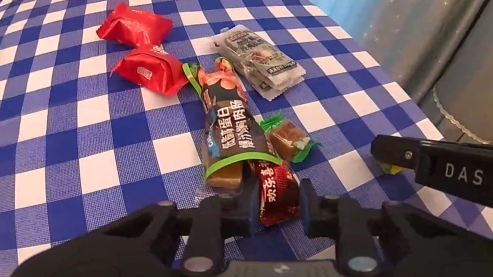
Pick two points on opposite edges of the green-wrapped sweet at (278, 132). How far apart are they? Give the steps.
Real span ~ 3.9 cm
Edge pixels: (263, 119), (306, 156)
Span in the image = sqrt((306 - 263)**2 + (156 - 119)**2) = 57 px
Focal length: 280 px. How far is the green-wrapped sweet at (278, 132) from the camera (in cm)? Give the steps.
Depth = focal length * real span / span in the image = 280 * 3.9 / 57 = 19.2 cm
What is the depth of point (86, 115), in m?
0.173
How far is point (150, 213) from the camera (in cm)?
8.4
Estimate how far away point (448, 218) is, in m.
0.186
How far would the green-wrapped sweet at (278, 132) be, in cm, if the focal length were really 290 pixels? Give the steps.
Depth = focal length * real span / span in the image = 290 * 3.9 / 57 = 19.8 cm
